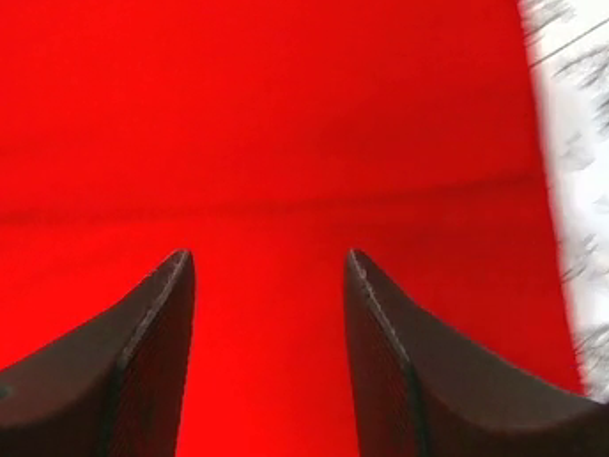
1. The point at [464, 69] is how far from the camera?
roughly 203 millimeters
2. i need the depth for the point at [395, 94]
roughly 209 millimeters
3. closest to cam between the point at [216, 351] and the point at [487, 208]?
the point at [487, 208]
